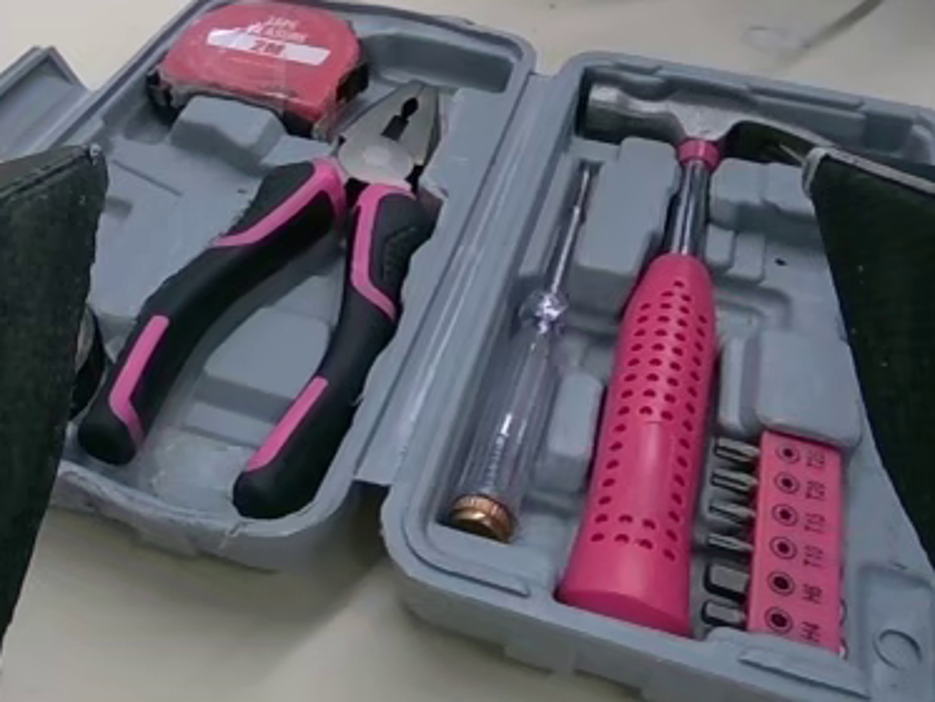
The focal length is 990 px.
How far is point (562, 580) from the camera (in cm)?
18.2
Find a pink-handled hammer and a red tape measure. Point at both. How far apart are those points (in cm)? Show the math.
Pink-handled hammer: pixel (655, 399), depth ≈ 20.8 cm
Red tape measure: pixel (261, 43), depth ≈ 31.0 cm
Difference in the image plane ≈ 13.8 cm
Depth difference = 31.0 - 20.8 = 10.2 cm
Total distance = √(difference in the image plane² + depth difference²) = √(13.8² + 10.2²) = 17.2 cm
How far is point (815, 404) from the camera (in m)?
0.207
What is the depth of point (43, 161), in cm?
8.8
